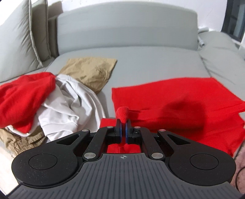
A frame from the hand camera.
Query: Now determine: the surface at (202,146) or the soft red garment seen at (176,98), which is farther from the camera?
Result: As for the surface at (202,146) and the soft red garment seen at (176,98), the farther away is the soft red garment seen at (176,98).
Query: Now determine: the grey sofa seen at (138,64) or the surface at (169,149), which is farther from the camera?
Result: As for the grey sofa seen at (138,64) and the surface at (169,149), the farther away is the grey sofa seen at (138,64).
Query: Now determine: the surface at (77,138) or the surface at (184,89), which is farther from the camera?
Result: As for the surface at (77,138) and the surface at (184,89), the farther away is the surface at (184,89).
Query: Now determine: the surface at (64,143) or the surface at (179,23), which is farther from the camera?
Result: As for the surface at (64,143) and the surface at (179,23), the farther away is the surface at (179,23).
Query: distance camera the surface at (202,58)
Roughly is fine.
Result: From the lens, the surface at (202,58) is about 0.48 meters away.
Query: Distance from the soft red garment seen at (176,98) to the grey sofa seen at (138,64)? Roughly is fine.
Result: The Euclidean distance from the grey sofa seen at (138,64) to the soft red garment seen at (176,98) measures 0.22 meters.
